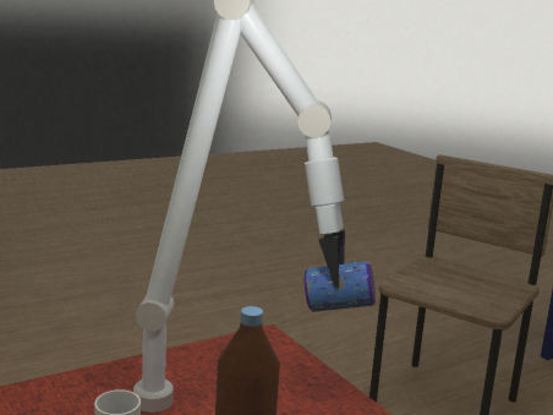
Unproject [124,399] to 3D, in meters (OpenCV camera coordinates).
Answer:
(-0.249, 0.314, 1.152)

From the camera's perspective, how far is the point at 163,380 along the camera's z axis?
1.27m

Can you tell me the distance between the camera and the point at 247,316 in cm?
95.9

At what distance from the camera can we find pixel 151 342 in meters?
1.24

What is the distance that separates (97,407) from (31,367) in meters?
1.64

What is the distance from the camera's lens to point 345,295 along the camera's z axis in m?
1.16

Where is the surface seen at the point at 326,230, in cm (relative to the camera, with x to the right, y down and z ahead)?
(8.1, 3.8, 115.1)

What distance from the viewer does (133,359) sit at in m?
1.44

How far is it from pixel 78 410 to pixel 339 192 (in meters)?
0.60

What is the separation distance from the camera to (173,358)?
4.776ft

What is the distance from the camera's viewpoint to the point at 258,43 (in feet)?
3.59

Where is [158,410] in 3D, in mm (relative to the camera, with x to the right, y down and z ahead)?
(-211, 363, 1261)

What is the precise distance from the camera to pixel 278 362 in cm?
98.9

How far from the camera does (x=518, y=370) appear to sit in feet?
8.42
